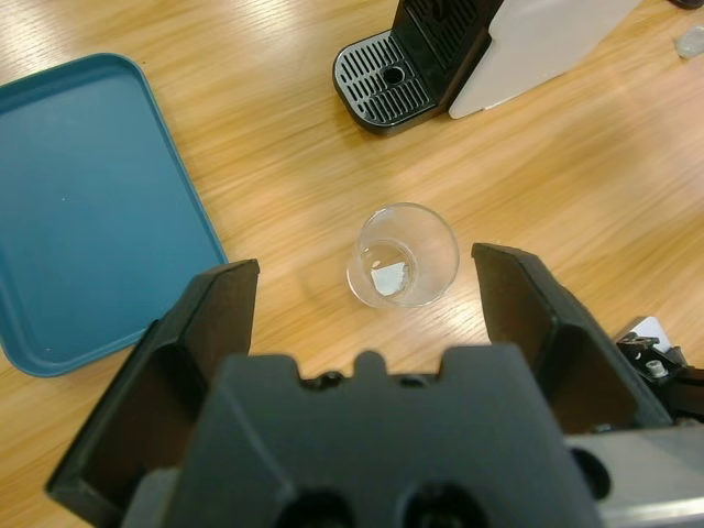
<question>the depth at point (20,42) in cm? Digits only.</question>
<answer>26.6</answer>
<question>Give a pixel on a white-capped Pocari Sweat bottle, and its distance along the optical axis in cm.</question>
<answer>White-capped Pocari Sweat bottle not visible</answer>
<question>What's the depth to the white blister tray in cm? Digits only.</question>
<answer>No white blister tray in this image</answer>
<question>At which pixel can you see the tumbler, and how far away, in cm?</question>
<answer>(402,255), 30.2 centimetres</answer>
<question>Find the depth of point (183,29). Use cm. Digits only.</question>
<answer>29.3</answer>
